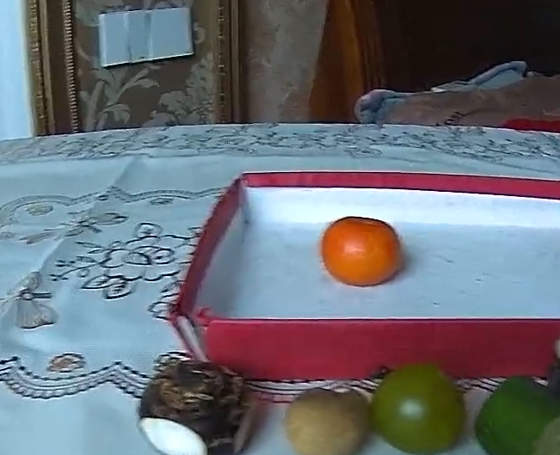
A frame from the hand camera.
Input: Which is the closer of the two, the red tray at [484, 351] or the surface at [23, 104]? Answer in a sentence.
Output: Between the red tray at [484, 351] and the surface at [23, 104], the one more in the foreground is the red tray at [484, 351].
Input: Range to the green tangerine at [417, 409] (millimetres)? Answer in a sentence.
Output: The distance from the camera to the green tangerine at [417, 409] is 213 mm.
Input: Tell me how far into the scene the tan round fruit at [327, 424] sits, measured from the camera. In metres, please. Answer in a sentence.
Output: The tan round fruit at [327, 424] sits 0.212 m from the camera.
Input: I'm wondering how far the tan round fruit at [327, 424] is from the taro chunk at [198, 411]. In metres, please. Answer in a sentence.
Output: The Euclidean distance from the taro chunk at [198, 411] to the tan round fruit at [327, 424] measures 0.045 m.
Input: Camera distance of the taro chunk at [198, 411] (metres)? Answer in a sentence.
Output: The range from the camera to the taro chunk at [198, 411] is 0.216 m.
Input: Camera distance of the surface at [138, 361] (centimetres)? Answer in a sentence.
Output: Along the camera's viewing axis, the surface at [138, 361] is 28.4 cm out.
